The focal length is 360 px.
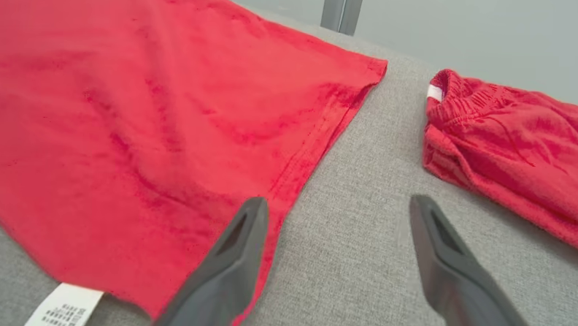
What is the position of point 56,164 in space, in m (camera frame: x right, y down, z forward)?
(-0.123, 0.001, 0.202)

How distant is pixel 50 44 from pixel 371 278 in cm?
27.4

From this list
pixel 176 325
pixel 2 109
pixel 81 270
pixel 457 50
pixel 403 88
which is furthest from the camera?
pixel 457 50

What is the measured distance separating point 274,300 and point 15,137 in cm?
16.9

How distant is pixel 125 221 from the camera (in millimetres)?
185

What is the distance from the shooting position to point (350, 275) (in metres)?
0.181

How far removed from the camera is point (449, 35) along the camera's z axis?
58.1 centimetres

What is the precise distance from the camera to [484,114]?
23.6cm

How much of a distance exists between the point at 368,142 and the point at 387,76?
0.353 feet

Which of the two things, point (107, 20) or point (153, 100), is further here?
point (107, 20)

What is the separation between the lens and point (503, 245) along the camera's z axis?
205 millimetres

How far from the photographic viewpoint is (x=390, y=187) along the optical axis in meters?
0.225

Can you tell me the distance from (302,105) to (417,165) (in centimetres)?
9.3

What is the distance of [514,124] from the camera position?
0.219m

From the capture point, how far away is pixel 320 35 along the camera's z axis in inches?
15.13

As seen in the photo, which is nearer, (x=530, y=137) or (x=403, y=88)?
(x=530, y=137)

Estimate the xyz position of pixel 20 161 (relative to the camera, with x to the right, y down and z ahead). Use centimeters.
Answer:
(-14.1, -0.1, 20.1)

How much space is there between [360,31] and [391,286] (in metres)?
0.546

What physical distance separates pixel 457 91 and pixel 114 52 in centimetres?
26.1

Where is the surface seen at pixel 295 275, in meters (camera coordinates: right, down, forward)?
(0.003, 0.056, 0.178)

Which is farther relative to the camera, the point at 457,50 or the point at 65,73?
the point at 457,50

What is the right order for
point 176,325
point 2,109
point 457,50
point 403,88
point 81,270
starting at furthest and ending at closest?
point 457,50 > point 403,88 > point 2,109 > point 81,270 > point 176,325

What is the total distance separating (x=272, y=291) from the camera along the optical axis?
0.172 meters
